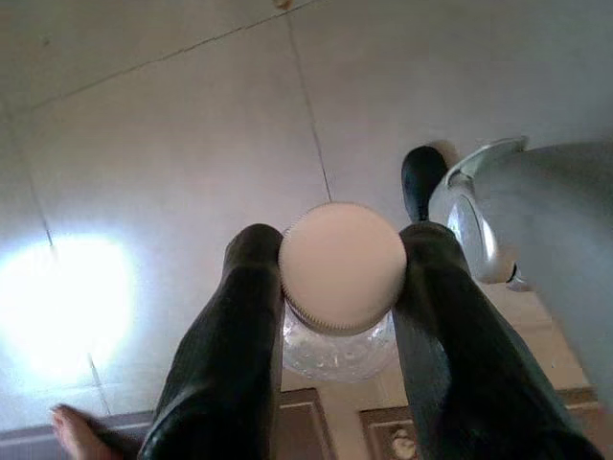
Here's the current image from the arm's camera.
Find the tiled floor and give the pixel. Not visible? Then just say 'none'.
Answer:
(172, 144)
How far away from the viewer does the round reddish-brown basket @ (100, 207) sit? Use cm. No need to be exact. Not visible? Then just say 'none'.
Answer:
none
